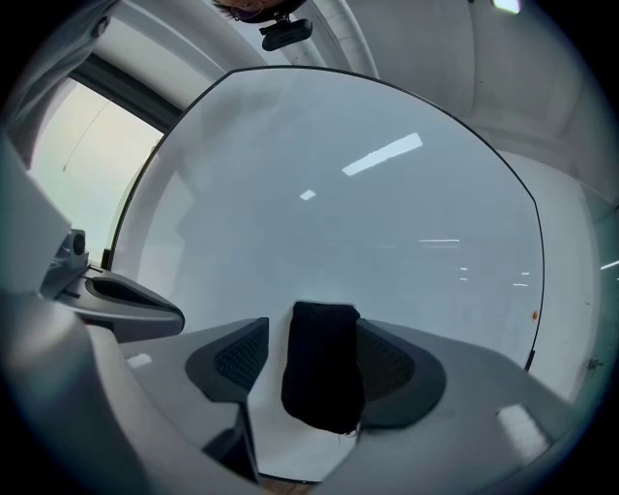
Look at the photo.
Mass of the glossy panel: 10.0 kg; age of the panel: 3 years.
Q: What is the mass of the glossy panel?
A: 10.0 kg
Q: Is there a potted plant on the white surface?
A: No, there is no potted plant on it.
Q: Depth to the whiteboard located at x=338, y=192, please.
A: Looks like 17 cm.
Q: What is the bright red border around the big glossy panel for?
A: The border is black, not red.
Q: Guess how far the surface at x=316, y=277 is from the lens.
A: Roughly 15 cm from the viewpoint.
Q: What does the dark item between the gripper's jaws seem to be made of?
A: It seems to be made of a soft black fabric.
